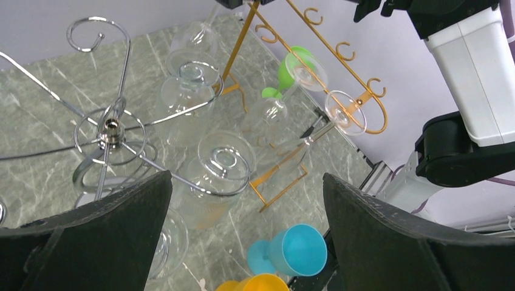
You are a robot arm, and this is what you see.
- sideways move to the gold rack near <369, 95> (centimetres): right 18
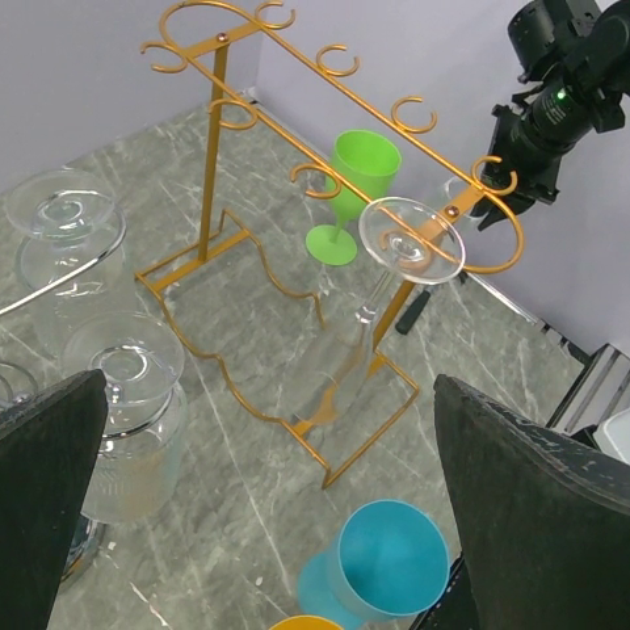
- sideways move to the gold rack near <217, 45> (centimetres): left 6
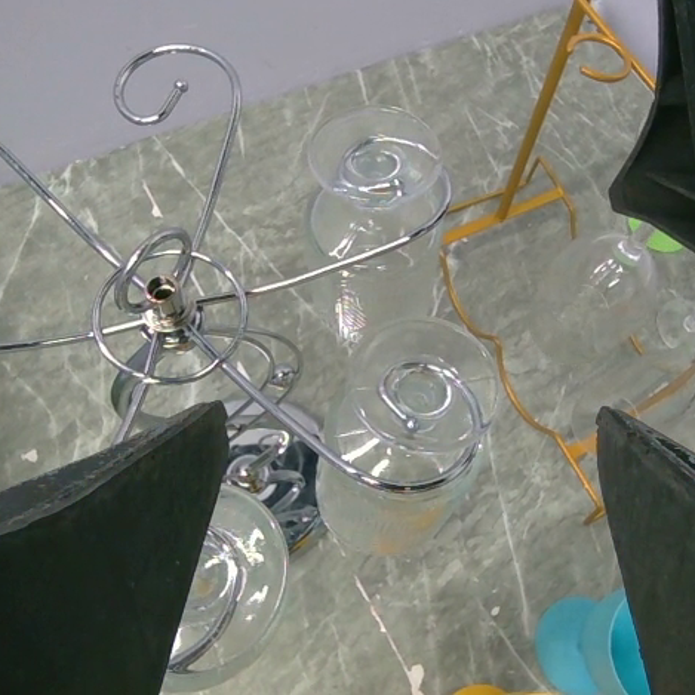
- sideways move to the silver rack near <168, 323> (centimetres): left 9
